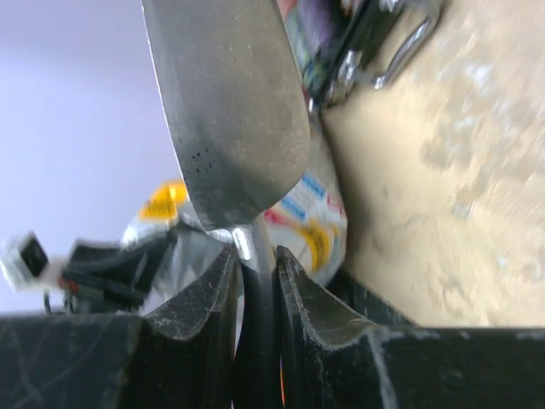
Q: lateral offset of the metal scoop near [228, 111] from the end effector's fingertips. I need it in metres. 0.006m left
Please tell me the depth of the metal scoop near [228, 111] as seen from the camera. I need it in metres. Around 0.087m
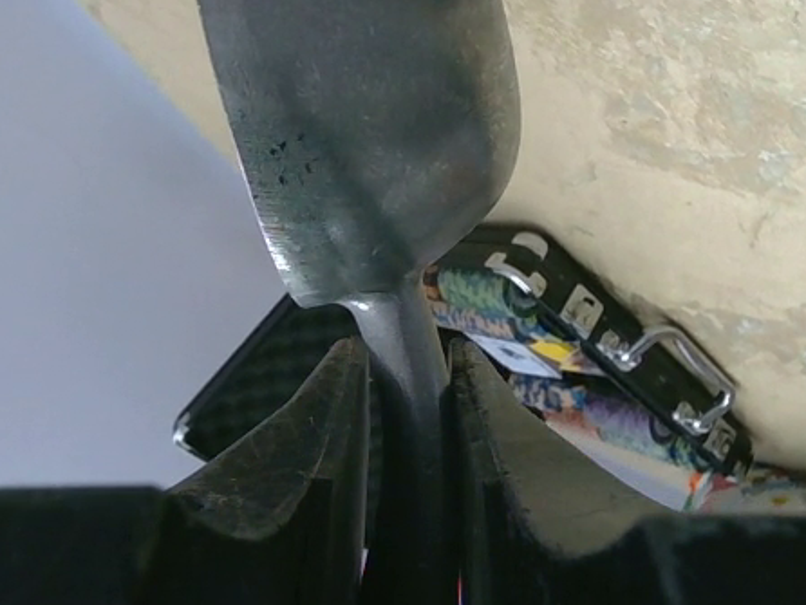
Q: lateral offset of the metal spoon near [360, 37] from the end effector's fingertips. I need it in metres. 0.005m left
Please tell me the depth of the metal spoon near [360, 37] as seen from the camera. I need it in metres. Around 0.099m
